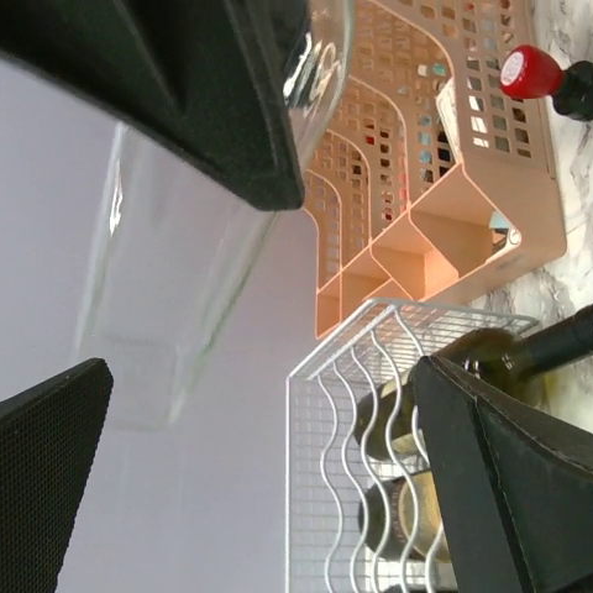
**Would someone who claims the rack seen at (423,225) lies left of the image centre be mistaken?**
yes

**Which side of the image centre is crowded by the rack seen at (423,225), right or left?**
right

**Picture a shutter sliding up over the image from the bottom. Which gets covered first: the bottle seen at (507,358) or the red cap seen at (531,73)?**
the bottle

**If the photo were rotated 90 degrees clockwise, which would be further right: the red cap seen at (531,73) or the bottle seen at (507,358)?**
the red cap

